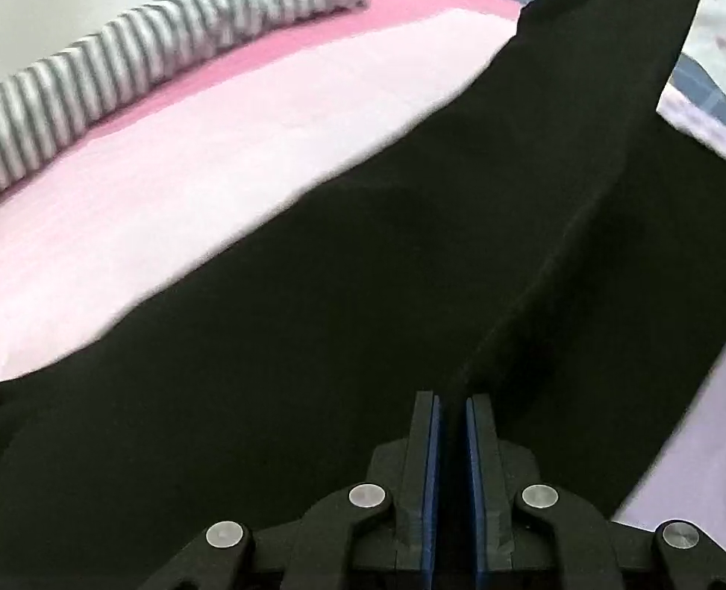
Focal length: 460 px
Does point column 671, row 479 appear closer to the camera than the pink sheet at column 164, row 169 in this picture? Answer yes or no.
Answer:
yes
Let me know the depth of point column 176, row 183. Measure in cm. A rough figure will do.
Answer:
29 cm
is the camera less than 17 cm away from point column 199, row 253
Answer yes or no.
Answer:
no
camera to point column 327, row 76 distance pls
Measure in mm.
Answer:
366 mm
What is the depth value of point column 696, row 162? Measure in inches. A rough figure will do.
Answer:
11 in
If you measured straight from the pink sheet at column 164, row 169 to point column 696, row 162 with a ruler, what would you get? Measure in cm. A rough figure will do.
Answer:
39 cm
